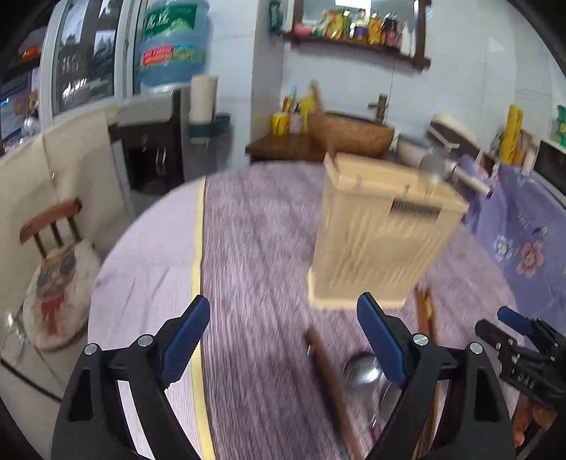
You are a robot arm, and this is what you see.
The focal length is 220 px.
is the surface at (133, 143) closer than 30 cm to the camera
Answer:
no
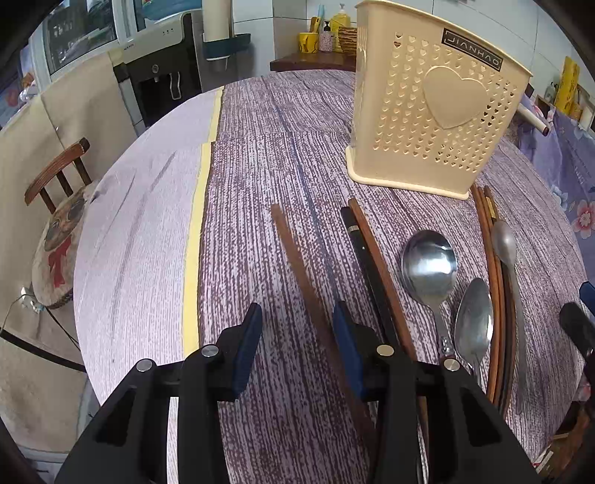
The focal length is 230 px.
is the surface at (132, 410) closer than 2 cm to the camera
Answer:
no
